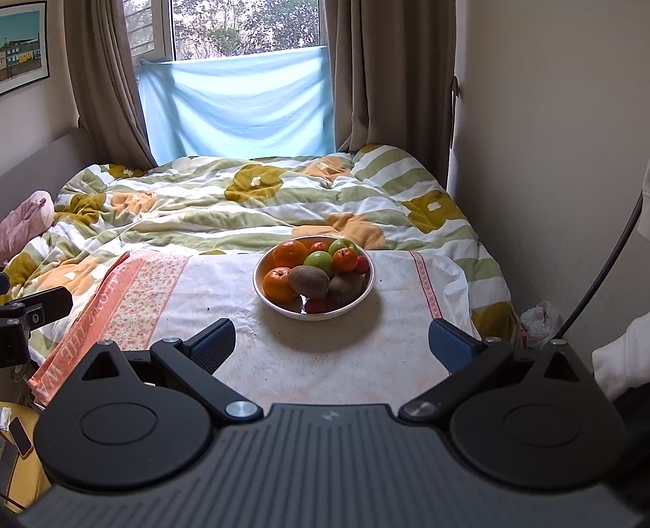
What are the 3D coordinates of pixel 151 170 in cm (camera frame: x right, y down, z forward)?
(-105.2, -47.1, 153.5)

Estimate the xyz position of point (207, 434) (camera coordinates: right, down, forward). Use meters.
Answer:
(-0.023, 0.035, 0.046)

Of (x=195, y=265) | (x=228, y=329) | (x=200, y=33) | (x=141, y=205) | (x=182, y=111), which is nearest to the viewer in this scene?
(x=228, y=329)

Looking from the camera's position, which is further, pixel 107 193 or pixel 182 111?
pixel 182 111

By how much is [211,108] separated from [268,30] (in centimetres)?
56.1

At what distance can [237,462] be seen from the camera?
4.1 cm

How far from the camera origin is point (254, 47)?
4.497 ft

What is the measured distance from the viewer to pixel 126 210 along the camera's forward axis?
3.552 feet

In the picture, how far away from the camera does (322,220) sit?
1.016 metres

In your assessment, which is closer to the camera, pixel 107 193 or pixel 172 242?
pixel 172 242

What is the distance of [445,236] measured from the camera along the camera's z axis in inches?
34.70

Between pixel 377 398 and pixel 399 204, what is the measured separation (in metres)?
0.824

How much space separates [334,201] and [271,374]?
0.775m

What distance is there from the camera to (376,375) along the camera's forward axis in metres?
0.376

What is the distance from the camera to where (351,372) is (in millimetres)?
383

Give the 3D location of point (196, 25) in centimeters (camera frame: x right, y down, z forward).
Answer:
(-75.6, -128.5, 125.4)

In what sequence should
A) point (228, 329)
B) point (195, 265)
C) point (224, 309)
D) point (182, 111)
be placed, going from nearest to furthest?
1. point (228, 329)
2. point (224, 309)
3. point (195, 265)
4. point (182, 111)

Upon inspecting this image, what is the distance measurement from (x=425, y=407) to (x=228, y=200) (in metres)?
1.195

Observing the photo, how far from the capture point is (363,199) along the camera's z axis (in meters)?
1.069

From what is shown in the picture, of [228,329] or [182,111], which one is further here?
[182,111]

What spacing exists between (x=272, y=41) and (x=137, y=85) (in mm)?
823

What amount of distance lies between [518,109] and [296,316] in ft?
3.374

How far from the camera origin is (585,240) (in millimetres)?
602
